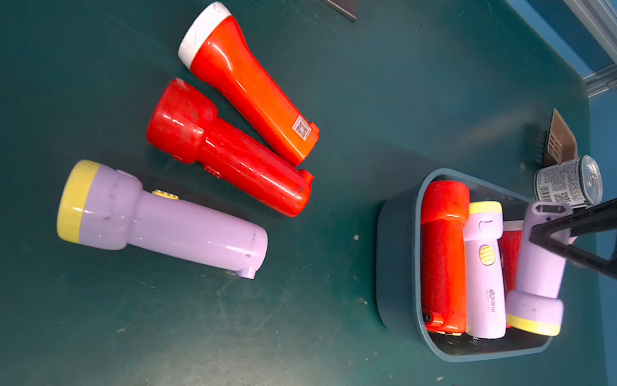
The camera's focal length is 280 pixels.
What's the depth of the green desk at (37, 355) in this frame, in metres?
Roughly 0.154 meters
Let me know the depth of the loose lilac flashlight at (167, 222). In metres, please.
Roughly 0.171 meters
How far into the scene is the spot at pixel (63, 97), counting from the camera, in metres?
Roughly 0.187 meters
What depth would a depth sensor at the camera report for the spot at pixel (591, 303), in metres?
Roughly 0.524 meters
